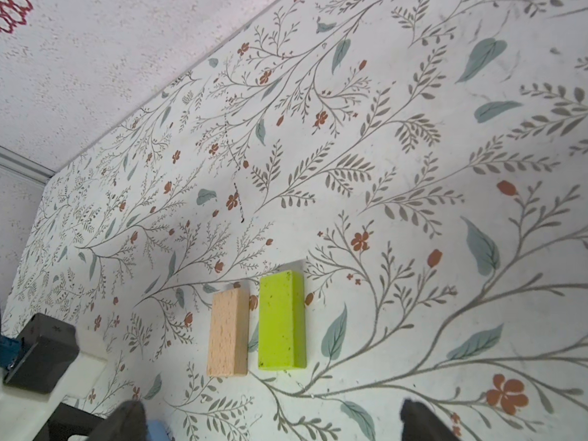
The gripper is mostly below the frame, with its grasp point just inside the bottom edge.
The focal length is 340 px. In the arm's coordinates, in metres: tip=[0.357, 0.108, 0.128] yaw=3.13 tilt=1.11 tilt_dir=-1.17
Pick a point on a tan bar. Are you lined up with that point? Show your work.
Tan bar: at (228, 336)
Going straight down, the gripper lands at: (411, 421)
Offset right in the picture ≈ -0.120 m
Offset up in the picture ≈ 0.055 m
Picture right, in the arm's axes = (cos(yaw), sin(yaw)) = (cos(3.13), sin(3.13)) = (-1.000, 0.012)
Picture up, in the arm's axes = (-sin(yaw), cos(yaw)) = (-0.012, -1.000)
Move = offset right × picture right + offset up × picture up = -0.120 × (-1.000, 0.012) + 0.055 × (-0.012, -1.000) = (0.119, -0.056) m
Target = tip + move = (0.357, 0.108) + (0.119, -0.056) = (0.476, 0.052) m
Length of the move = √(0.119² + (-0.056)²) = 0.132 m
Lined up (within 0.02 m)? 0.132 ≥ 0.02, so no
